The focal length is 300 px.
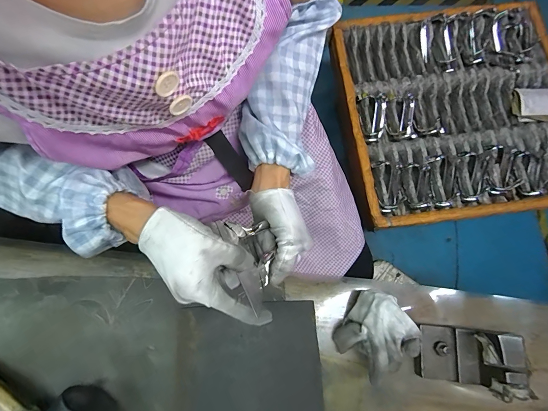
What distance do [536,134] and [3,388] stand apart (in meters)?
1.11

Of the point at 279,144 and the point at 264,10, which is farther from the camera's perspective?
the point at 279,144

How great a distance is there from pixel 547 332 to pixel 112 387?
0.56 m

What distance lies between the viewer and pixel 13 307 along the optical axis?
402mm

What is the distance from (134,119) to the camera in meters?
0.23

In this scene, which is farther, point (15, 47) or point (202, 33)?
point (202, 33)

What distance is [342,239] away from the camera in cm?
55.8

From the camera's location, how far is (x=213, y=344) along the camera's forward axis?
0.38m

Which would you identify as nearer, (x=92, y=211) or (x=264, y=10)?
(x=264, y=10)

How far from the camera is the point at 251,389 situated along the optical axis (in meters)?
0.36

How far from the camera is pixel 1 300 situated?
40.4 cm

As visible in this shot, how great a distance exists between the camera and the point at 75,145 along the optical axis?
0.820 feet

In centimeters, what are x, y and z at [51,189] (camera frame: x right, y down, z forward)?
(-21.9, -1.5, 29.6)

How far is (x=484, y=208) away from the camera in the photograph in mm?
693

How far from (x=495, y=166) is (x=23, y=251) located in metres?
0.95

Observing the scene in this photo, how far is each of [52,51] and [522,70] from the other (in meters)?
0.99

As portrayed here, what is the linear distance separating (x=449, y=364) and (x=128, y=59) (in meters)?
0.45

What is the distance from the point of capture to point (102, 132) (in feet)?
0.81

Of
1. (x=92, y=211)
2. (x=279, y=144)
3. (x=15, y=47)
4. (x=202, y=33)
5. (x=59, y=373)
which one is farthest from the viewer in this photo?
(x=59, y=373)

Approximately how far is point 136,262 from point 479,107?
878 millimetres

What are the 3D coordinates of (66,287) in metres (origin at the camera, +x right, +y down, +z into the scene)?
(-0.279, 0.110, 0.406)

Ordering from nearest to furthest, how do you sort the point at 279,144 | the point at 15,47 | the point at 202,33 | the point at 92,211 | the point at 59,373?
1. the point at 15,47
2. the point at 202,33
3. the point at 92,211
4. the point at 279,144
5. the point at 59,373

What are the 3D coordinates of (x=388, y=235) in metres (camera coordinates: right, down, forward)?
(0.476, 0.124, 1.257)
